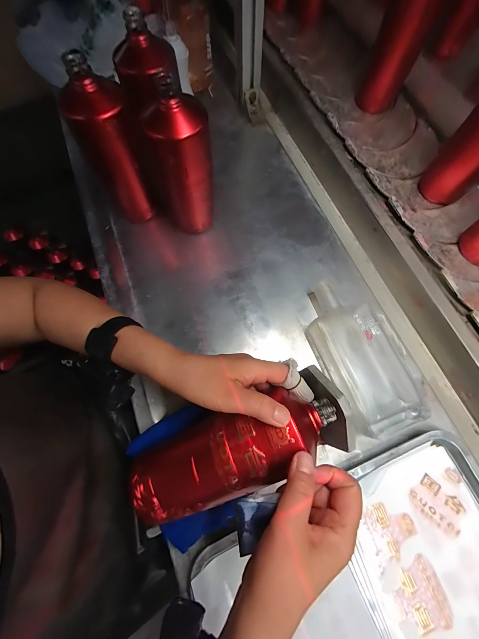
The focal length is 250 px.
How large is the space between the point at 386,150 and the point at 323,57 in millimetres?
399

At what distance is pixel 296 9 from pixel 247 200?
0.725m

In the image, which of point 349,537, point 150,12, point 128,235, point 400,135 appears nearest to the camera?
point 349,537

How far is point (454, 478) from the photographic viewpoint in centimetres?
33.7

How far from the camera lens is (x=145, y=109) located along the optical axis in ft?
1.013

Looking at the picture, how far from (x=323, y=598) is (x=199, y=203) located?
0.561m

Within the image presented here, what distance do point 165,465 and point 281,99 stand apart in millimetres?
855

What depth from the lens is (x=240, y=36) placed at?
53.3cm

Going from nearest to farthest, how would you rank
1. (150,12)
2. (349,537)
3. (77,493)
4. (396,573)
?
(349,537) < (77,493) < (396,573) < (150,12)

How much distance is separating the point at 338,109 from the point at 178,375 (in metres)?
0.685

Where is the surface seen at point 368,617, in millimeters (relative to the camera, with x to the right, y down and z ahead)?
(151, 349, 294)

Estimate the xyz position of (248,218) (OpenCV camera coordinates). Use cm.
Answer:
(1.7, -19.5, 48.2)

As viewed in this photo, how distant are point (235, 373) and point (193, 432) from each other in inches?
3.59

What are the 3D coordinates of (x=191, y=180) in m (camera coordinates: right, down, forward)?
(-0.068, -0.197, 0.355)

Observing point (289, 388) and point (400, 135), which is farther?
point (400, 135)

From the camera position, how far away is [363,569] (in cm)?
30.8

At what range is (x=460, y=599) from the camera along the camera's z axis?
0.982ft

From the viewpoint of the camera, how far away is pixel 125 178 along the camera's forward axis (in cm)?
38.9

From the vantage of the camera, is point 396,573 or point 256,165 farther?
point 256,165

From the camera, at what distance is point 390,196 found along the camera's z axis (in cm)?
45.4

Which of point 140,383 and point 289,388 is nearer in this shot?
point 289,388

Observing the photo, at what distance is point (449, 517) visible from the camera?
12.76 inches

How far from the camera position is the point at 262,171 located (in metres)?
0.549
